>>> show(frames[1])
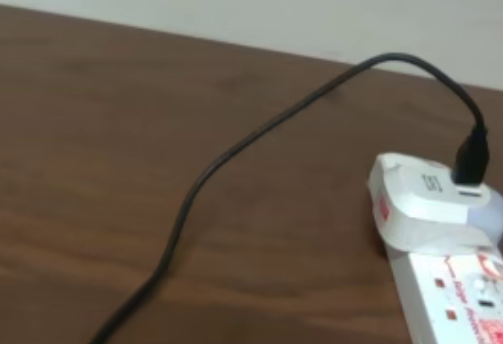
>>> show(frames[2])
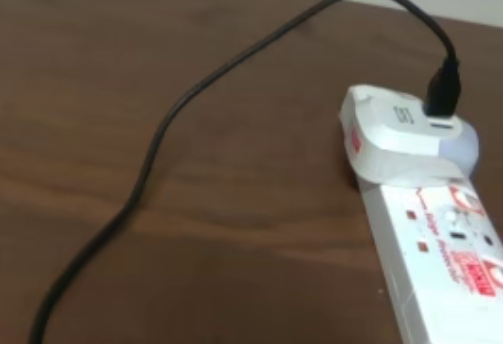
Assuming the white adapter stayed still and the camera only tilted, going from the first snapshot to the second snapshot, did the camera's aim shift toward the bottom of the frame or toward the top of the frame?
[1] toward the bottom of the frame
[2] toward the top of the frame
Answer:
1
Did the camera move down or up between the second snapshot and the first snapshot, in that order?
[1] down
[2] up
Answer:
2
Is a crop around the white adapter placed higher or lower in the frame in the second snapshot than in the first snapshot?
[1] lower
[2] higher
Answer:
2
